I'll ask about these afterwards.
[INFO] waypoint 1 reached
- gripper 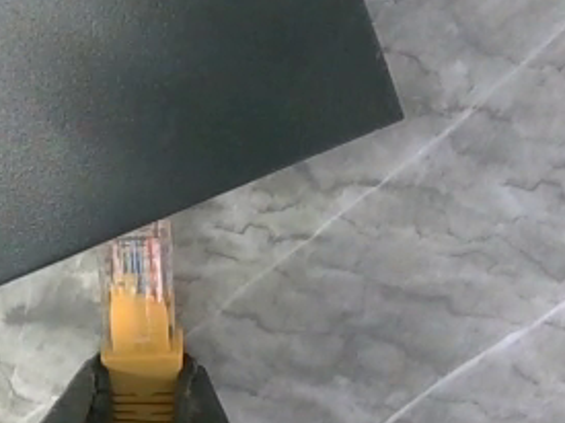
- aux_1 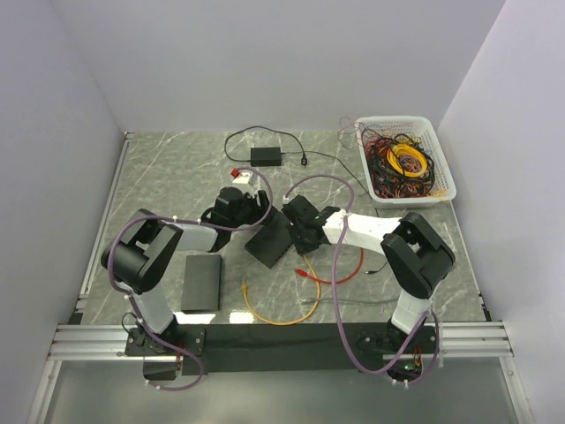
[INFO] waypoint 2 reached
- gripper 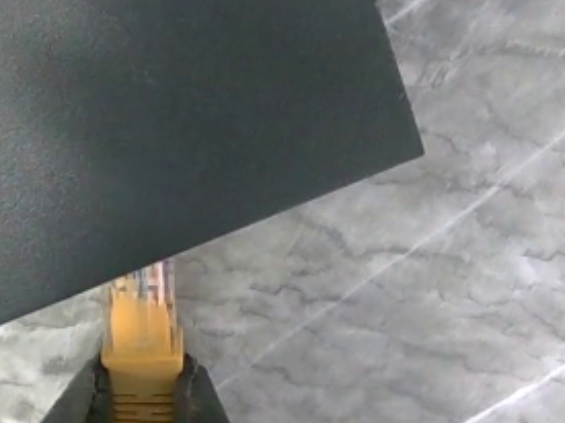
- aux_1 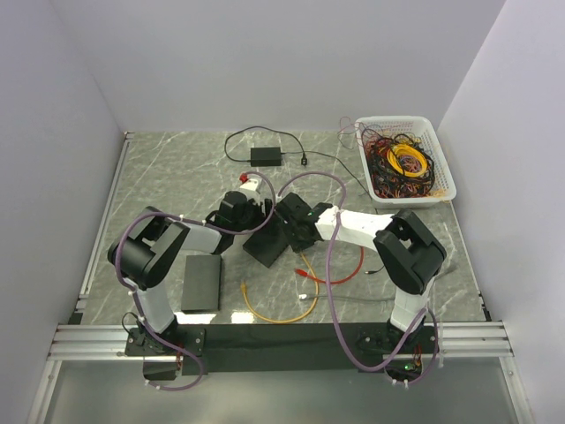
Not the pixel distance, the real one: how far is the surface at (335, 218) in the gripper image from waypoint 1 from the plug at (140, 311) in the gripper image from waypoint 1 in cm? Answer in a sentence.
distance from the surface at (335, 218) in the gripper image from waypoint 1 to the plug at (140, 311) in the gripper image from waypoint 1 is roughly 4 cm
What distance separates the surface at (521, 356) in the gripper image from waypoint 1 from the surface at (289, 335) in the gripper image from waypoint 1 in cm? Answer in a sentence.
The distance from the surface at (521, 356) in the gripper image from waypoint 1 to the surface at (289, 335) in the gripper image from waypoint 1 is 4 cm.
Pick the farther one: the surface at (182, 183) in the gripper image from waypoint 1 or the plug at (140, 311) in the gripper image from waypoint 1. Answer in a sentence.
As for the surface at (182, 183) in the gripper image from waypoint 1 and the plug at (140, 311) in the gripper image from waypoint 1, the farther away is the plug at (140, 311) in the gripper image from waypoint 1.
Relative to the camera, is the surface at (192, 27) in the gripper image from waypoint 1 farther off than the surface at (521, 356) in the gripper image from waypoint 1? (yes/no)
no
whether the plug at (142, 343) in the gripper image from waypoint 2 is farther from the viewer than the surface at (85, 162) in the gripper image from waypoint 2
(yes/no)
yes
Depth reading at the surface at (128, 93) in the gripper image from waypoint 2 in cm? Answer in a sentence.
In camera coordinates, the surface at (128, 93) in the gripper image from waypoint 2 has a depth of 10 cm.
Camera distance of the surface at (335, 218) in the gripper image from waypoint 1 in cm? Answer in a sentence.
The z-distance from the camera to the surface at (335, 218) in the gripper image from waypoint 1 is 14 cm.
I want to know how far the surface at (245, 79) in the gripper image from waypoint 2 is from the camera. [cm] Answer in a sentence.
Relative to the camera, the surface at (245, 79) in the gripper image from waypoint 2 sits at a depth of 11 cm.
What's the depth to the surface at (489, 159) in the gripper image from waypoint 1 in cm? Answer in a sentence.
The distance from the camera to the surface at (489, 159) in the gripper image from waypoint 1 is 14 cm.
